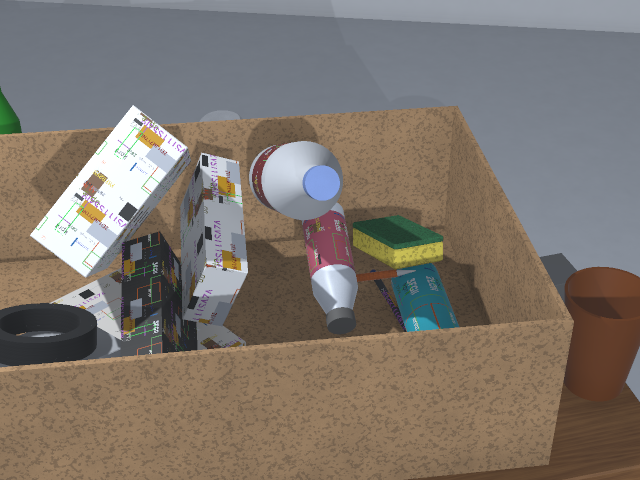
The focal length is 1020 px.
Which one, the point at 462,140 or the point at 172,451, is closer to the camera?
the point at 172,451

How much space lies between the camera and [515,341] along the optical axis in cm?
85.5

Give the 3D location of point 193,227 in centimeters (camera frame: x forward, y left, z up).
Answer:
(104.3, 12.9, 1.3)

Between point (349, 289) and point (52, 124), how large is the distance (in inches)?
94.02

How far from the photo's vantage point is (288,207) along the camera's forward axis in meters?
0.964

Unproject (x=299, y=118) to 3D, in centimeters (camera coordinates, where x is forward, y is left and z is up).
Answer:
(115.5, 2.3, 13.7)

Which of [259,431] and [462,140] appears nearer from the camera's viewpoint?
[259,431]

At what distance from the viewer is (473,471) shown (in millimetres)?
939

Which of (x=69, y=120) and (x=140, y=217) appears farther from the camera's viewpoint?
(x=69, y=120)

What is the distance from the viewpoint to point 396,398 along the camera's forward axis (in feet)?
2.866

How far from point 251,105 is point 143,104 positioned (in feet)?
1.167

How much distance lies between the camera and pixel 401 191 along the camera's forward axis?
122.8 cm

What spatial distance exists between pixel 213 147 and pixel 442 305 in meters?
0.321

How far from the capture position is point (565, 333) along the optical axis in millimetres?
858

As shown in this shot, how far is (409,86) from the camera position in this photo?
346.4cm

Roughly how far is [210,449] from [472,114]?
2553 mm

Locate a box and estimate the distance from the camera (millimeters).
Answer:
[113, 194], 909 millimeters

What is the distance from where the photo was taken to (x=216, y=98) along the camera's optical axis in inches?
133.49
